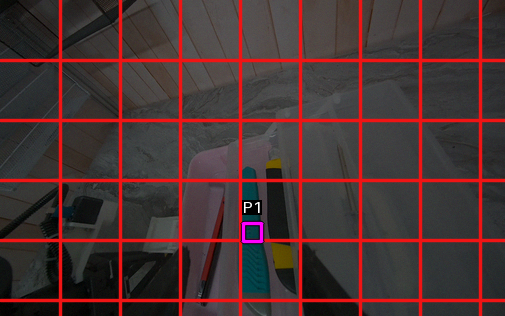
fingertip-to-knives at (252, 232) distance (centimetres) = 12
